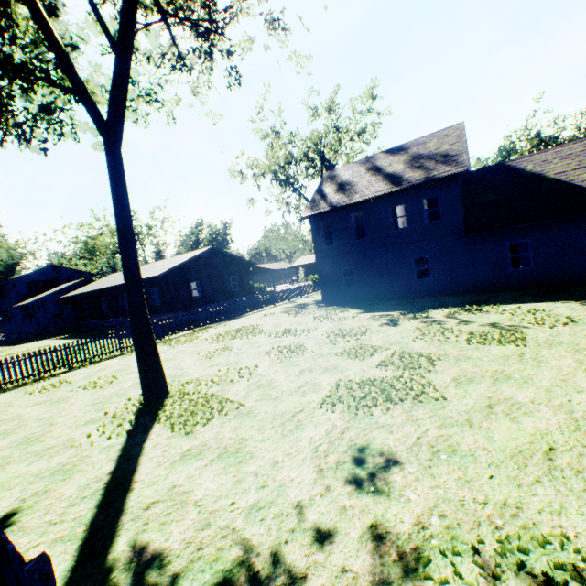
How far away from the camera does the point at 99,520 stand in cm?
400

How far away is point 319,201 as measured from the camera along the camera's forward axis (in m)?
23.2

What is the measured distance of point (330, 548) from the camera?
3.06m

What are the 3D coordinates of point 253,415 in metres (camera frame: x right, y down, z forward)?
(-0.86, 2.64, 6.34)

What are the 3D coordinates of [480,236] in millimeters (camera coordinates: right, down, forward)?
(10794, -3246, 16891)

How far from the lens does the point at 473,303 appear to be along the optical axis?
46.0 feet

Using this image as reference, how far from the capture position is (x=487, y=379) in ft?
20.3

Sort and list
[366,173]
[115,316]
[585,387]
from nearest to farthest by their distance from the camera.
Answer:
[585,387] < [366,173] < [115,316]

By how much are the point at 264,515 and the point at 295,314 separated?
642 inches

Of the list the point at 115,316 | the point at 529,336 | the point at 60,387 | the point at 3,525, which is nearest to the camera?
the point at 3,525

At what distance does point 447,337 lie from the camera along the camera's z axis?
368 inches

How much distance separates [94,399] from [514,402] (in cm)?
1095

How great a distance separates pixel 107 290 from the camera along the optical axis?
105 ft

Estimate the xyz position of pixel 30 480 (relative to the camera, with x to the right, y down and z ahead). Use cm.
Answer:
(-471, 337, 527)

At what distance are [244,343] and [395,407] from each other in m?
9.01

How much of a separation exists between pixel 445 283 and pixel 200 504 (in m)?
18.2

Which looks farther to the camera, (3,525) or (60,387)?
(60,387)

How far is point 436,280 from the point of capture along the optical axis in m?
18.5

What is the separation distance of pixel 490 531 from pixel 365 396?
3.27 m

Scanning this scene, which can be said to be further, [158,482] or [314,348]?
[314,348]

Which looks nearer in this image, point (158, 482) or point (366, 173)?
point (158, 482)

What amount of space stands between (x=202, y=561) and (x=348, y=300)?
19655 millimetres

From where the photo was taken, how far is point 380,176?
2111 cm
